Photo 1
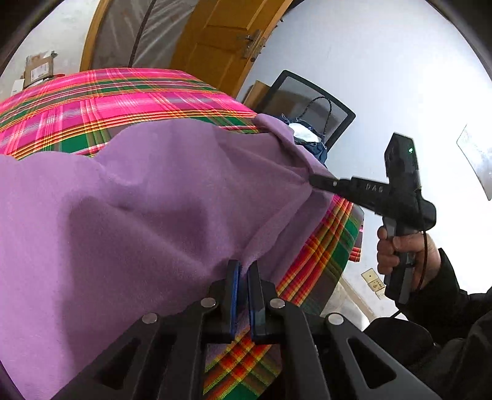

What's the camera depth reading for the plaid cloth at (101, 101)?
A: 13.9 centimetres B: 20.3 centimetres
B: 20.3 centimetres
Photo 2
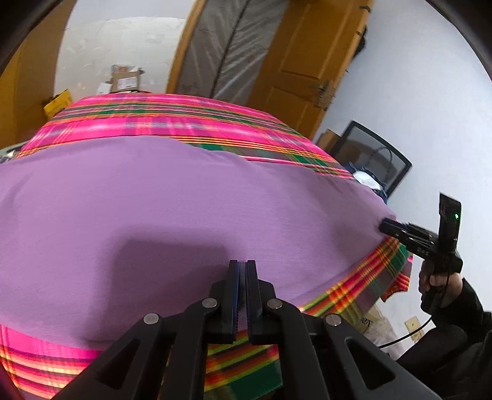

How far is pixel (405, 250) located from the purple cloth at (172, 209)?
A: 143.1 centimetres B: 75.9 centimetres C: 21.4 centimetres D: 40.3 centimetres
D: 40.3 centimetres
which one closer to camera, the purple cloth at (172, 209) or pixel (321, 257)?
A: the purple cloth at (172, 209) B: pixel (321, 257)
A: the purple cloth at (172, 209)
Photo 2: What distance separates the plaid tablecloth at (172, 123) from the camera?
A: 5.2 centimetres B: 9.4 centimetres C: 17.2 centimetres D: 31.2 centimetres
D: 31.2 centimetres
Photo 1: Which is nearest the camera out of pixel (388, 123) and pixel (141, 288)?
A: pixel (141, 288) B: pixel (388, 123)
A: pixel (141, 288)
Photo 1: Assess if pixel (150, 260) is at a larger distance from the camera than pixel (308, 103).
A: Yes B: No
B: No
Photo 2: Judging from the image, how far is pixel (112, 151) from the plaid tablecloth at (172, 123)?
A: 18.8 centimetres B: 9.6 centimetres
A: 18.8 centimetres
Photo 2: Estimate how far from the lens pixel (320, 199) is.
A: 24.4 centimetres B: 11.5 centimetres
A: 24.4 centimetres
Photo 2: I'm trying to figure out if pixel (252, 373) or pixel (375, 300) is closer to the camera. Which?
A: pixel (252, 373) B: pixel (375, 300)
A: pixel (252, 373)
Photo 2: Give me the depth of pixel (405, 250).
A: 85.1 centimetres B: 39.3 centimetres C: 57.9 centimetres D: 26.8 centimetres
D: 26.8 centimetres
